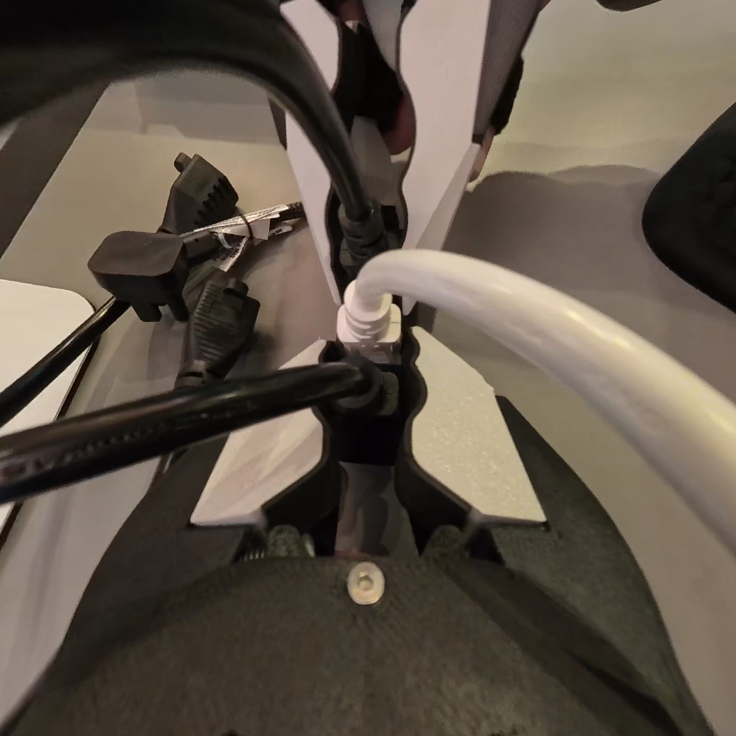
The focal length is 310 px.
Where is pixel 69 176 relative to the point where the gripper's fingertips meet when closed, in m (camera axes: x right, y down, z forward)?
(-0.202, -0.118, 0.066)

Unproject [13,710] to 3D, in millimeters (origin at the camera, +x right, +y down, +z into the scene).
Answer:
(-142, 138, 124)

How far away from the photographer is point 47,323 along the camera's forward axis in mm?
172

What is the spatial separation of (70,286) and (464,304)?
9.34 inches

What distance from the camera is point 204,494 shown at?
66 millimetres

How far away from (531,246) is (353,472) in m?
0.17

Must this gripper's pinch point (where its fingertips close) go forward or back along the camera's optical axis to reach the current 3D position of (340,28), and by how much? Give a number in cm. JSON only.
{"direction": "back", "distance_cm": 4.4}

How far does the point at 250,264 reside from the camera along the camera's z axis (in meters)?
0.19

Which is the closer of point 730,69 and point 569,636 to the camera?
point 569,636

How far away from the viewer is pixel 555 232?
0.19 m

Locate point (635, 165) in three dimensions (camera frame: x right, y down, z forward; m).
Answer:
(0.178, -0.135, 0.206)

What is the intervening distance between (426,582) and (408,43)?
0.455 feet

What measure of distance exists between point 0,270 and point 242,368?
0.548 feet

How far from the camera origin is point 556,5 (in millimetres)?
257

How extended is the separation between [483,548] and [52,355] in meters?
0.17

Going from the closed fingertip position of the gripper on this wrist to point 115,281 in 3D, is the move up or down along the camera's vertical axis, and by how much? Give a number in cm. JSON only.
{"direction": "up", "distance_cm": 2.7}

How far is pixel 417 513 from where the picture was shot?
72 mm

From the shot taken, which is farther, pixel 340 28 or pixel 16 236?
pixel 16 236

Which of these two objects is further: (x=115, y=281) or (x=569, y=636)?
(x=115, y=281)

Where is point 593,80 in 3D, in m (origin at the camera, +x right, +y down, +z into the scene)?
(0.168, -0.214, 0.230)

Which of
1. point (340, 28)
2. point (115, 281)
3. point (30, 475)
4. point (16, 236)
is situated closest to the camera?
point (30, 475)

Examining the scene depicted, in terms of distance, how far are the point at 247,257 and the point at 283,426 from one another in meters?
0.14

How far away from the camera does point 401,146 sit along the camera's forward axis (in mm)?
152

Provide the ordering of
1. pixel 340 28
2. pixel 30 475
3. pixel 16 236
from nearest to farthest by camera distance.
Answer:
1. pixel 30 475
2. pixel 340 28
3. pixel 16 236

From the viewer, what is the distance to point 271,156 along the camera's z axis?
8.37 inches

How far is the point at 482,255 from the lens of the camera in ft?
0.61

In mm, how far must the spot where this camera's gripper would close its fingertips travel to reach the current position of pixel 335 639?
111
